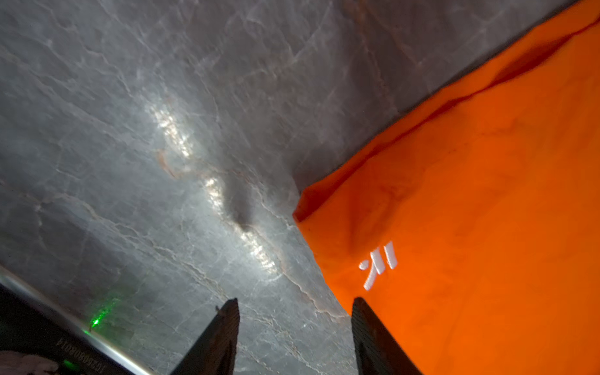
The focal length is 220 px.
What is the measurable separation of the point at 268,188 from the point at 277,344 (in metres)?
0.12

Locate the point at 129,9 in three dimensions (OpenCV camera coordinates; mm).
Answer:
(-60, -58, 75)

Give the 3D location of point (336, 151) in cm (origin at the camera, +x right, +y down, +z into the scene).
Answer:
(1.8, -1.6, 10.7)

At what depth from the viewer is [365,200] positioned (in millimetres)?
110

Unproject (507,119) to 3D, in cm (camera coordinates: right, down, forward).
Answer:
(10.0, -3.1, 10.8)

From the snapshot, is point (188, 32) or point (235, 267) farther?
point (235, 267)

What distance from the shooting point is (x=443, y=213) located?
12.7 centimetres

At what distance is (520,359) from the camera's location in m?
0.20

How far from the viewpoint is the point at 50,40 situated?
75 millimetres

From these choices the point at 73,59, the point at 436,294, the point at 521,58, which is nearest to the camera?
the point at 73,59

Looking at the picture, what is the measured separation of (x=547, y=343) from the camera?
0.20 metres

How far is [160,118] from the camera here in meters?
0.09

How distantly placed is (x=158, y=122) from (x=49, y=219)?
0.230ft

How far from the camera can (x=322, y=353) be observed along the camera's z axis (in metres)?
0.17

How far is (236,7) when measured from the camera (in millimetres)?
79

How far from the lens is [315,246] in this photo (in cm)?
10.8

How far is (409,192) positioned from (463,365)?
0.18m

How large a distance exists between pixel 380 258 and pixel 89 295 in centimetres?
16.4

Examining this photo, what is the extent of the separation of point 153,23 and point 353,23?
7.5 centimetres

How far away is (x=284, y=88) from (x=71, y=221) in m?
0.12

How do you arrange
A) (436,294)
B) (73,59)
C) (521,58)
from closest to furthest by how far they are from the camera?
1. (73,59)
2. (521,58)
3. (436,294)

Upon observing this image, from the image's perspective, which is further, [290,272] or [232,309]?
[290,272]

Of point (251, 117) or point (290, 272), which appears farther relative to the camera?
point (290, 272)
